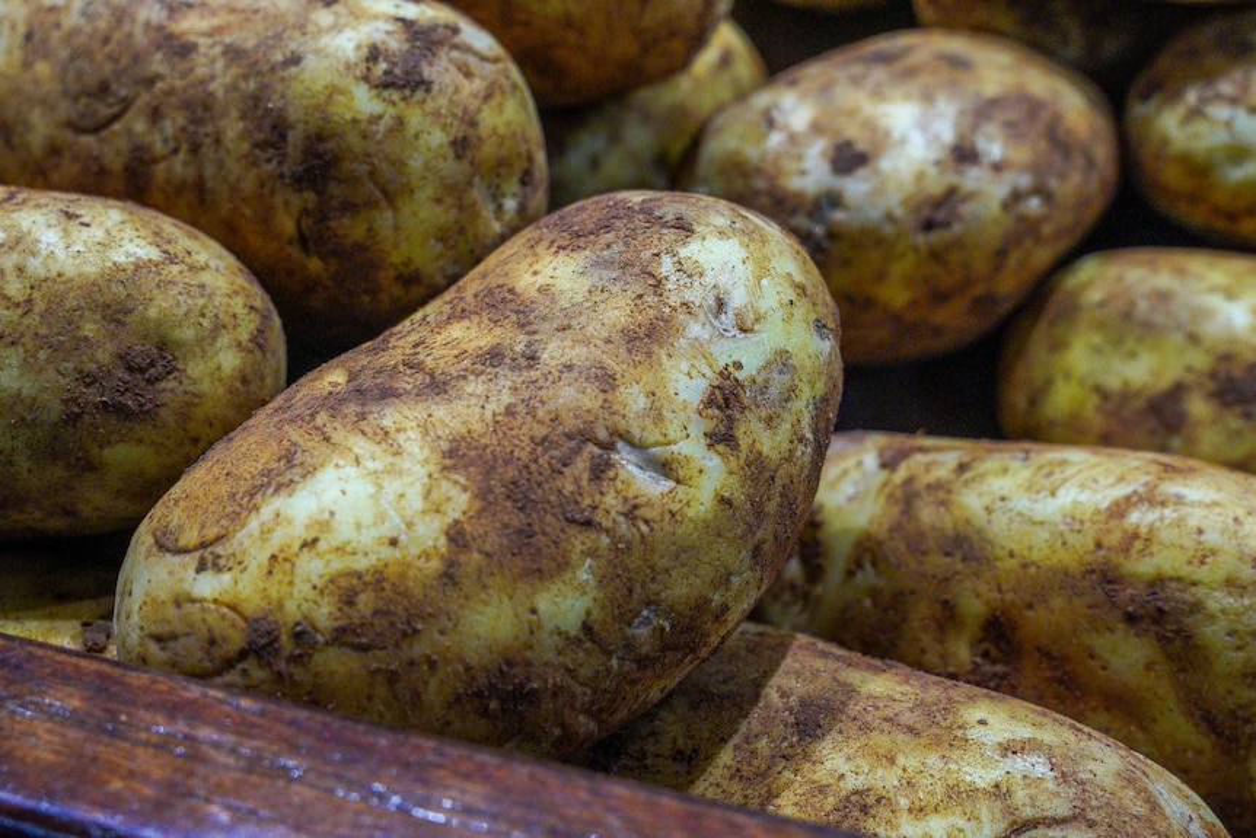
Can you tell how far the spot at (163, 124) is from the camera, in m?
0.312m

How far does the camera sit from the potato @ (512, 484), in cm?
25.0cm

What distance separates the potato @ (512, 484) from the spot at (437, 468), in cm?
1.1cm

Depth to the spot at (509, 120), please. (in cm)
31.8cm

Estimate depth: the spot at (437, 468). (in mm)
250mm

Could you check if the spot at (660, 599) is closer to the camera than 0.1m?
no

